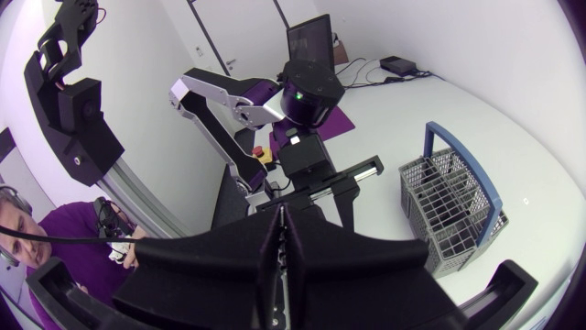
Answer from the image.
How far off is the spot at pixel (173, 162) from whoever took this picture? The camera is 1.54 m from the spot at pixel (173, 162).
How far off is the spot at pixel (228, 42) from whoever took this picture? The camera is 2.45 m from the spot at pixel (228, 42).
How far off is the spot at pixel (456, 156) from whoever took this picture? The camera is 0.32 m from the spot at pixel (456, 156).
